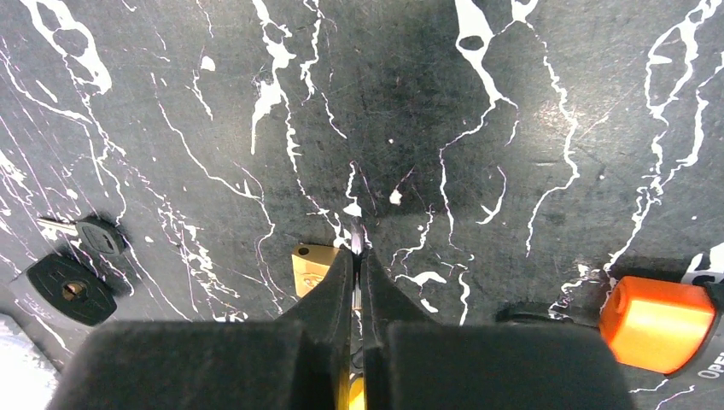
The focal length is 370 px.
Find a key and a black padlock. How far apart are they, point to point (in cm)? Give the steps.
Key: pixel (96, 232), depth: about 21.7 cm
Black padlock: pixel (59, 290), depth: about 23.9 cm
Offset across the image: about 5.6 cm
Depth offset = 23.9 - 21.7 = 2.2 cm
Straight-line distance = sqrt(offset across the image^2 + depth offset^2) = sqrt(5.6^2 + 2.2^2) = 6.0 cm
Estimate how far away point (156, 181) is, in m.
0.186
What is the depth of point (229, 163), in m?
0.168
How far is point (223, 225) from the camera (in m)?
0.193
